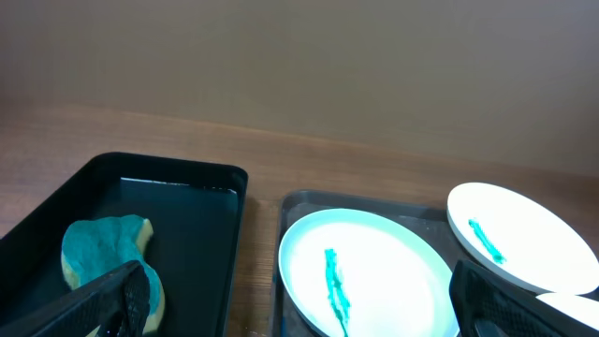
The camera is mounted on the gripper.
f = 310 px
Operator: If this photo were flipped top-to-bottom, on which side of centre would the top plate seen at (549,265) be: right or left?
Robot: right
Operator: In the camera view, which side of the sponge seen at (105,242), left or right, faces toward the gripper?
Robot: right
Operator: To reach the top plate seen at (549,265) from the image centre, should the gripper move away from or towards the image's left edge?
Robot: away from
